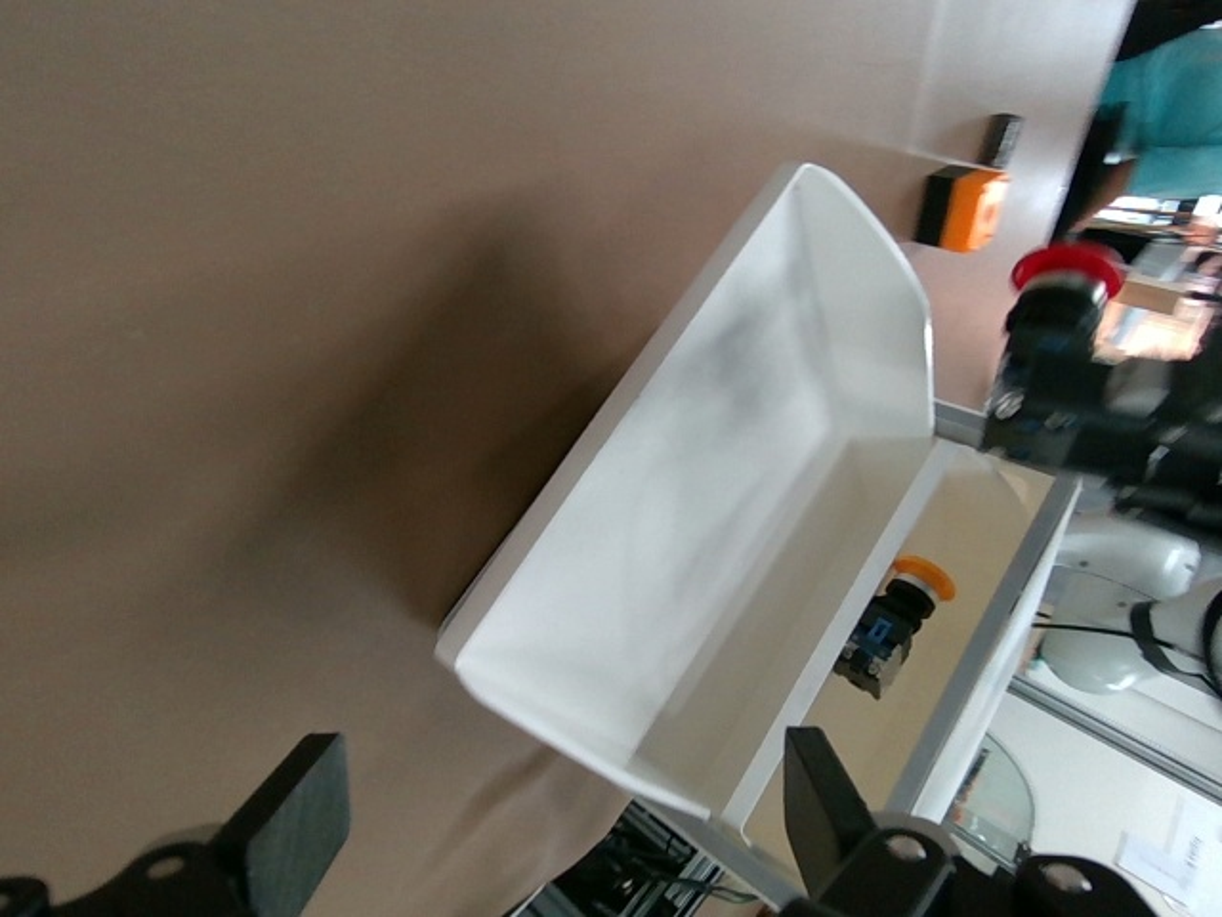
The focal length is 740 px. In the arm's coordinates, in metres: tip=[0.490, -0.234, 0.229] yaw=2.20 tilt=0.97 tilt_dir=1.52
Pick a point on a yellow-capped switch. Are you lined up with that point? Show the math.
Yellow-capped switch: pixel (896, 623)
Where the gripper would land if it went straight down: (142, 401)
Gap right in the image: about 0.245 m
Gap up in the image: about -0.168 m
Image right, in the arm's axes = (cos(yaw), sin(yaw)) = (cos(2.20), sin(2.20)) = (-0.589, 0.808)
Image up, in the arm's axes = (-sin(yaw), cos(yaw)) = (-0.808, -0.589)
Move = gap right * image right + gap up * image up = 0.245 * (-0.589, 0.808) + (-0.168) * (-0.808, -0.589) = (-0.009, 0.297) m
Goal = tip + move = (0.490, -0.234) + (-0.009, 0.297) = (0.481, 0.063) m
Distance to move = sqrt((-0.009)^2 + 0.297^2) = 0.297 m
Lined up (within 0.02 m)? 0.297 >= 0.02, so no
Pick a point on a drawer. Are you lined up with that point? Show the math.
Drawer: pixel (726, 497)
Where the gripper would land if it went straight down: (142, 401)
Gap right in the image: about 0.208 m
Gap up in the image: about -0.103 m
Image right, in the arm's axes = (cos(yaw), sin(yaw)) = (cos(2.20), sin(2.20)) = (-0.589, 0.808)
Image up, in the arm's axes = (-sin(yaw), cos(yaw)) = (-0.808, -0.589)
Move = gap right * image right + gap up * image up = 0.208 * (-0.589, 0.808) + (-0.103) * (-0.808, -0.589) = (-0.039, 0.229) m
Goal = tip + move = (0.490, -0.234) + (-0.039, 0.229) = (0.451, -0.005) m
Distance to move = sqrt((-0.039)^2 + 0.229^2) = 0.232 m
Lined up (within 0.02 m)? 0.232 >= 0.02, so no
